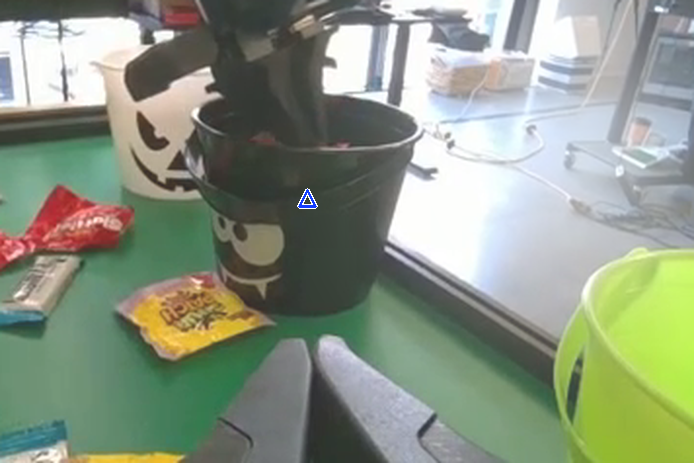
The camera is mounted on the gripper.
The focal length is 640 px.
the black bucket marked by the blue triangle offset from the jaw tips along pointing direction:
251 mm
